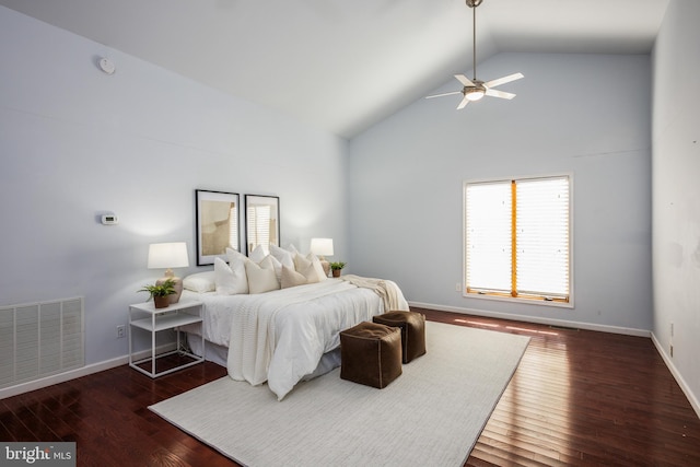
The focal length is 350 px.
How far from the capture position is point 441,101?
19.5ft

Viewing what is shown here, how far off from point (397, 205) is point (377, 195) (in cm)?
47

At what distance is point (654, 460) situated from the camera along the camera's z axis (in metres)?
2.07

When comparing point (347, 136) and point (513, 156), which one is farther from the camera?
point (347, 136)

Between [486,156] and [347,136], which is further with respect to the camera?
[347,136]

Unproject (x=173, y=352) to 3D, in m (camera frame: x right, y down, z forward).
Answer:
(-2.03, 1.37, 4.02)

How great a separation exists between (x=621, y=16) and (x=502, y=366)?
12.8ft

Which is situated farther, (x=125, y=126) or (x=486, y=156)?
(x=486, y=156)

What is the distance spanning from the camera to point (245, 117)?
4922 millimetres

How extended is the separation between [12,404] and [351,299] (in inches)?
117

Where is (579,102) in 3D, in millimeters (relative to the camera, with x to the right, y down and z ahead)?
(3151, -1805, 4809)

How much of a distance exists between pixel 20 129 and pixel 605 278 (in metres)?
6.65

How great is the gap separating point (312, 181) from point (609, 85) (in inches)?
176

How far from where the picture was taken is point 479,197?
18.5ft

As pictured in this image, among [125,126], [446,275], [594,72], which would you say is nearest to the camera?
[125,126]

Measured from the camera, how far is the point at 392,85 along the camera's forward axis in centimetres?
548

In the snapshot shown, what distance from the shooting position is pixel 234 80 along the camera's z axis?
14.6 feet

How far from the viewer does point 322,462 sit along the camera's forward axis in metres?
2.07

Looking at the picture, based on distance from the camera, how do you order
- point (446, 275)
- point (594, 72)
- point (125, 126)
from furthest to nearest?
point (446, 275)
point (594, 72)
point (125, 126)

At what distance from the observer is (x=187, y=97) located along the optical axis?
13.8 feet

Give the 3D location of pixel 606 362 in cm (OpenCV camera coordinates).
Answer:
(265, 133, 361)

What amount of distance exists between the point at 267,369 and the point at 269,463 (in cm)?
114

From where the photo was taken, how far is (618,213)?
15.0 feet
